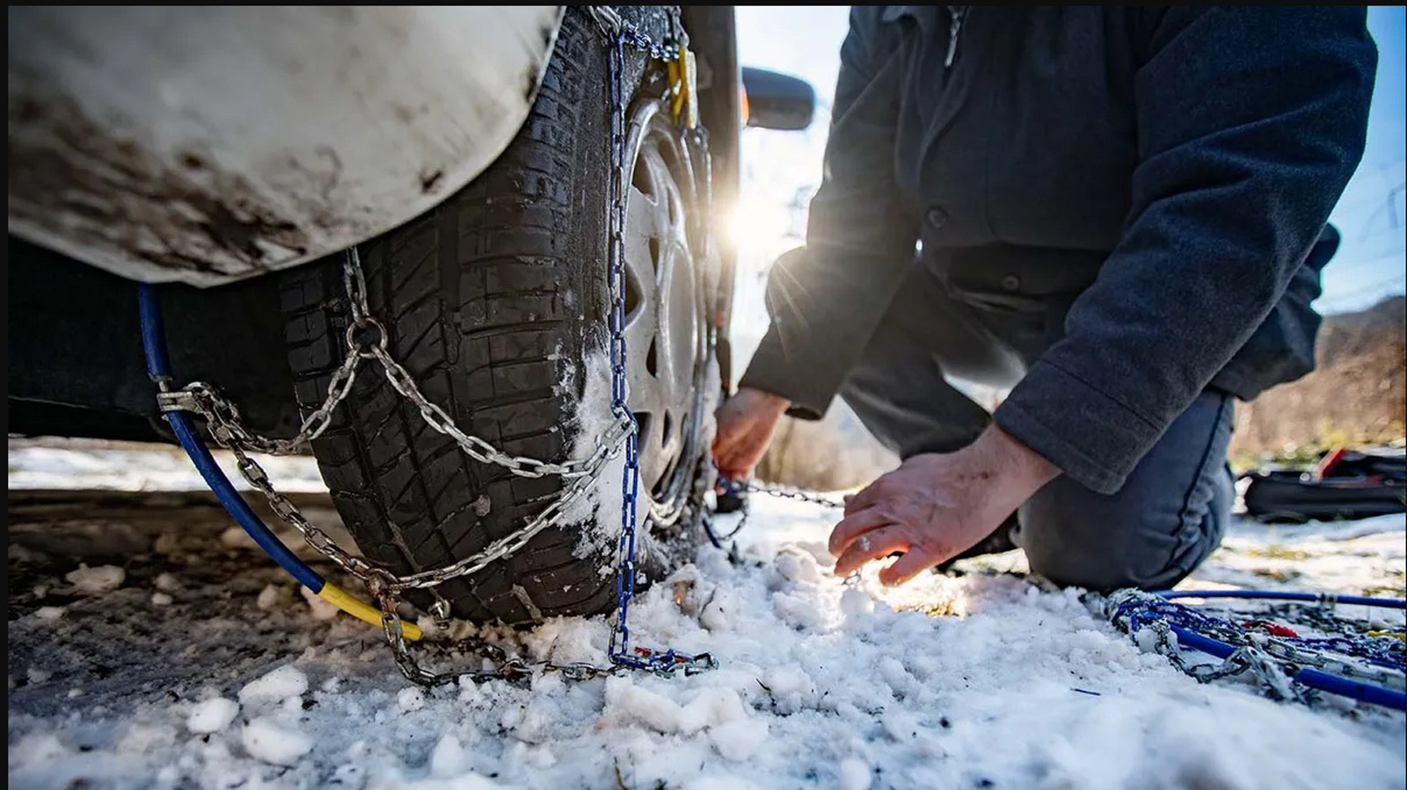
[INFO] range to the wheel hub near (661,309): 79 centimetres
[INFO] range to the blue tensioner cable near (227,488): 58 centimetres
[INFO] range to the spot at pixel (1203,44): 85 centimetres
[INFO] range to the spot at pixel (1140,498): 102 centimetres
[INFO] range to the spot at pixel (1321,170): 77 centimetres
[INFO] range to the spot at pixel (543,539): 61 centimetres
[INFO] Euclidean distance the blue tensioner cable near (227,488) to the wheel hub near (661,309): 38 centimetres
